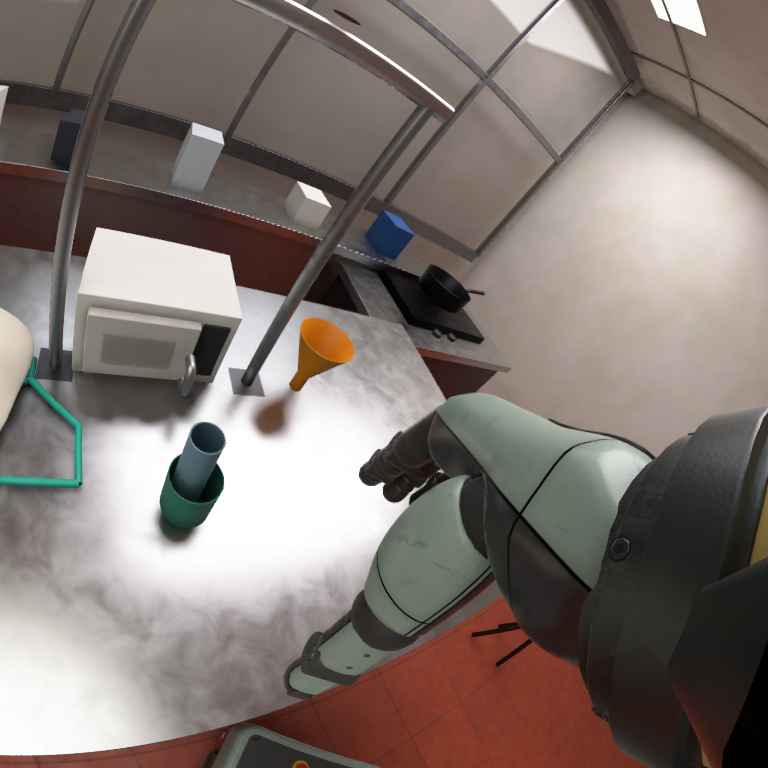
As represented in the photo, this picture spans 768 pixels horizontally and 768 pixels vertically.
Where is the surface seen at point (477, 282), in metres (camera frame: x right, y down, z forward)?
(0.851, -0.923, 3.378)

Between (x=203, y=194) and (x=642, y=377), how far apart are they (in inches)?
108.09

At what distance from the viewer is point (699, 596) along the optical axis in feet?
0.085

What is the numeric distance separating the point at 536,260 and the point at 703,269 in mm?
1384

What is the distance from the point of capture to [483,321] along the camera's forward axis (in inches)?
130.27

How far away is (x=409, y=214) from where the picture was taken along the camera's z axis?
2.464m

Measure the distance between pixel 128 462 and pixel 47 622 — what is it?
0.259 metres

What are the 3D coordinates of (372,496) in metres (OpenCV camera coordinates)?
(-0.022, 0.213, 0.712)

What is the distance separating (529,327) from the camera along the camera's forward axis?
9.758 feet

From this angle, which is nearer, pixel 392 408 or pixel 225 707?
pixel 225 707

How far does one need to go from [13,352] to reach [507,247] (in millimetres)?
3418

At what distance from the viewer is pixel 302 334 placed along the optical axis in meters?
0.671

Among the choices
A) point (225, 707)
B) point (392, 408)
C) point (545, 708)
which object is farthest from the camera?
point (545, 708)

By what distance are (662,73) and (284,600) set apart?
3622 millimetres

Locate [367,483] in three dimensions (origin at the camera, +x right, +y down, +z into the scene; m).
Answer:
(-0.009, 0.055, 0.209)

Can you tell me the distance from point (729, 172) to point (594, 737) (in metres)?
3.892

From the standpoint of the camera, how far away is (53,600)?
282mm

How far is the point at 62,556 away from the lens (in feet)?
1.060

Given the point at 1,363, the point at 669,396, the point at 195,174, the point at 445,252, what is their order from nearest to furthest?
the point at 1,363 < the point at 195,174 < the point at 669,396 < the point at 445,252

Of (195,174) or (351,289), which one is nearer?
(195,174)

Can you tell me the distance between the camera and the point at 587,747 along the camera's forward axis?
52.57 inches

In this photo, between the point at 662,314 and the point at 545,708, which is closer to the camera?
the point at 545,708

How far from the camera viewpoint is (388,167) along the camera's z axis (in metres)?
0.456
